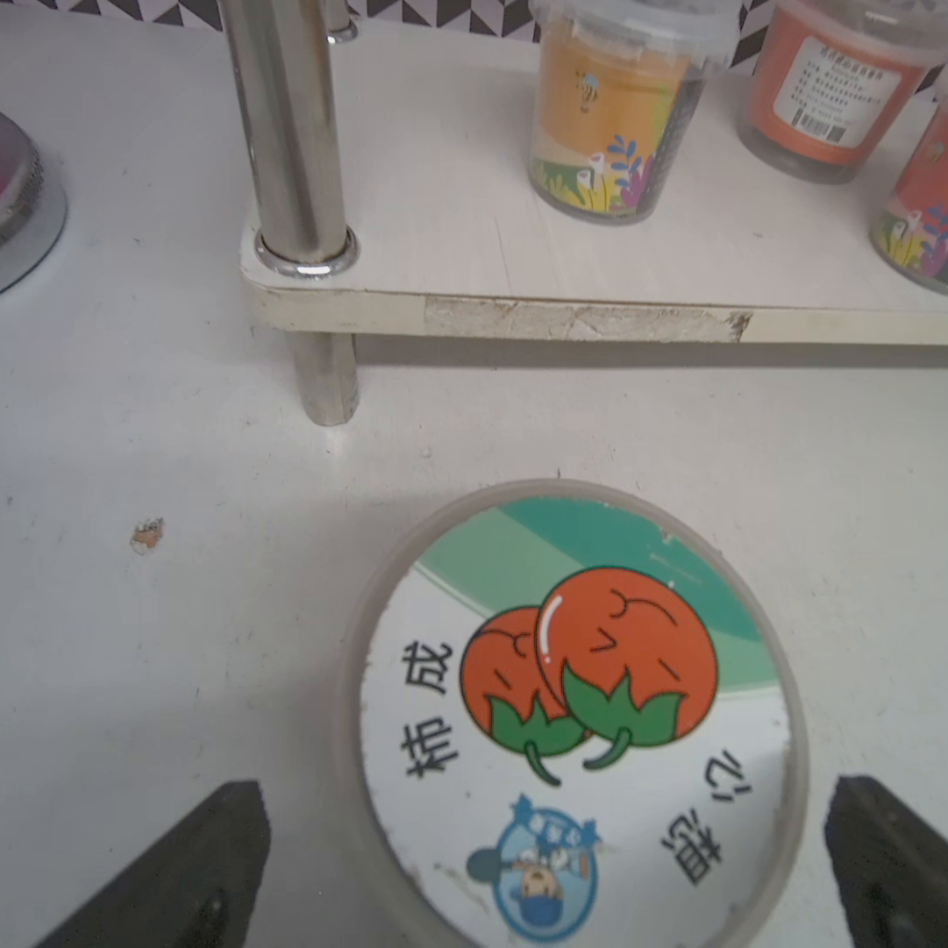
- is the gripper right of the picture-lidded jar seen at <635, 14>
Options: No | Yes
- No
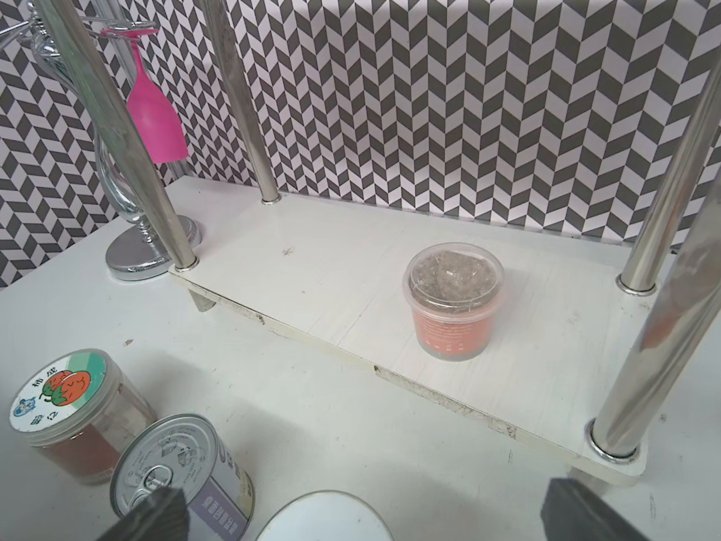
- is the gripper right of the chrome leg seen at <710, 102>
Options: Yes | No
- No
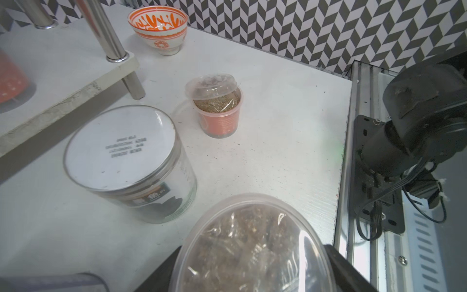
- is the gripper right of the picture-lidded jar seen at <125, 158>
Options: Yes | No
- Yes
